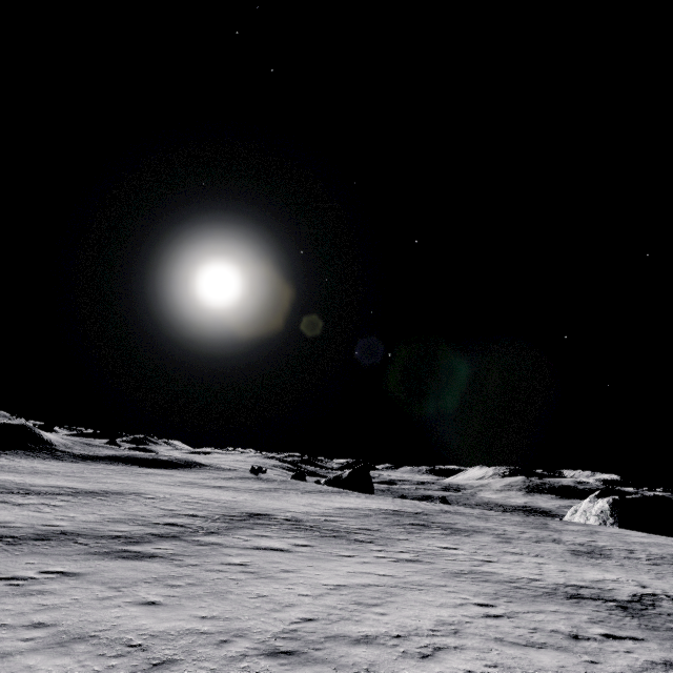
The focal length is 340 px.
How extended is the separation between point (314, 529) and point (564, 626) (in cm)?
1566

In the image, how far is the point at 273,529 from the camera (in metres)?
21.2

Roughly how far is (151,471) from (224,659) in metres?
61.2

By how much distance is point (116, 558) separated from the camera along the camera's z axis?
12.5 m

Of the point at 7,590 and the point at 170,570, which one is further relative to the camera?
the point at 170,570

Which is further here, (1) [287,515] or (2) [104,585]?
(1) [287,515]

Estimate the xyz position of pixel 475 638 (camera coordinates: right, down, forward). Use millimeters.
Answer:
(3545, 7693, 8562)

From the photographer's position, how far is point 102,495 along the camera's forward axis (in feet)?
88.6

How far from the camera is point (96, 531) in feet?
53.5

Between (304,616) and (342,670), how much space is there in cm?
270

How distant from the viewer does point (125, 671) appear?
19.4 feet

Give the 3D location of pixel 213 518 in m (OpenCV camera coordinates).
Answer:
(-8.20, 12.22, 22.53)

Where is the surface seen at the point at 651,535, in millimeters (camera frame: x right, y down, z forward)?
(36531, 23114, 39031)

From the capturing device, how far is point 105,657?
625 centimetres

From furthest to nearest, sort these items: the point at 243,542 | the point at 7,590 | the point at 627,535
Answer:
the point at 627,535 → the point at 243,542 → the point at 7,590

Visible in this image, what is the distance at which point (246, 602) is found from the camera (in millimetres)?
9539

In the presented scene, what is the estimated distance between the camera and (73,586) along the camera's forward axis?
9586 mm

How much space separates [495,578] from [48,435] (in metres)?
86.5

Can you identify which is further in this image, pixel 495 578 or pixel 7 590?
pixel 495 578

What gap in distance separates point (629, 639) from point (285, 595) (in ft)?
32.6

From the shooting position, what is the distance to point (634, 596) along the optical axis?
14305 millimetres

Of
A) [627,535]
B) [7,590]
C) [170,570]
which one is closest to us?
[7,590]

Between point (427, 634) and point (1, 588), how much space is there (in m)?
11.3
